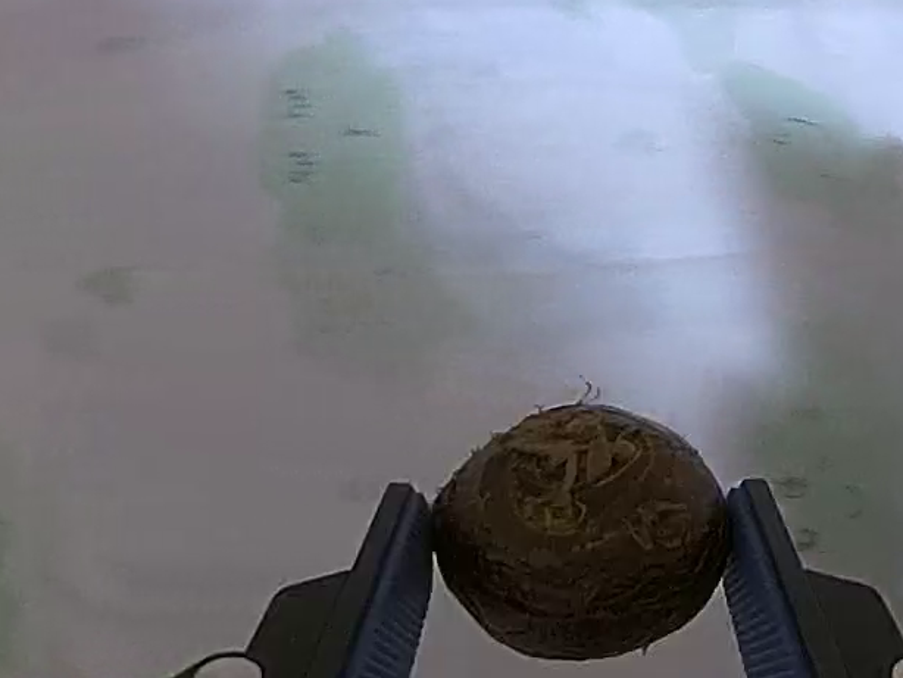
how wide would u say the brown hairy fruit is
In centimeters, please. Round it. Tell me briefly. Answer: Around 4 centimetres across.
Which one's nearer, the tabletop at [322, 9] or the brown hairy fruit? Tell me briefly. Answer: Looks like the brown hairy fruit.
